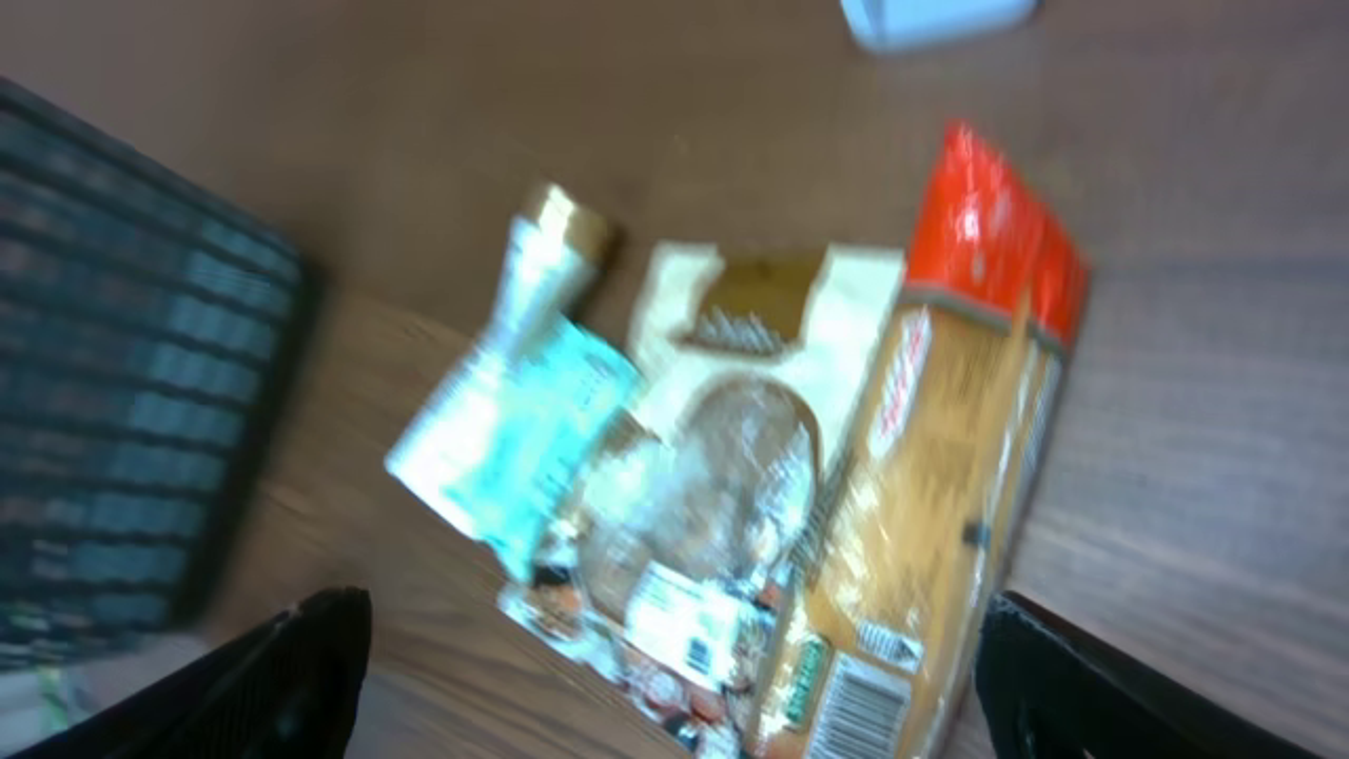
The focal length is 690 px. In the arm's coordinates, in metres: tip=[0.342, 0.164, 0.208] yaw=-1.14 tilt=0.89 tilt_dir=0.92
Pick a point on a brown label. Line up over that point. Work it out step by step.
Brown label: pixel (751, 308)
Spot straight below the gripper: (917, 615)
Offset right in the image ≈ -0.069 m
Offset up in the image ≈ 0.142 m
Image right, in the arm's axes = (cos(yaw), sin(yaw)) = (cos(-1.14), sin(-1.14)) = (0.418, -0.909)
Image up, in the arm's axes = (-sin(yaw), cos(yaw)) = (0.909, 0.418)
Move = offset right · image right + offset up · image up = -0.069 · (0.418, -0.909) + 0.142 · (0.909, 0.418) = (0.100, 0.122) m
New position = tip + move = (0.342, 0.164) + (0.100, 0.122) = (0.442, 0.286) m
Distance to move = √(0.100² + 0.122²) = 0.158 m
Already lined up (within 0.02 m)? 0.158 ≥ 0.02, so no
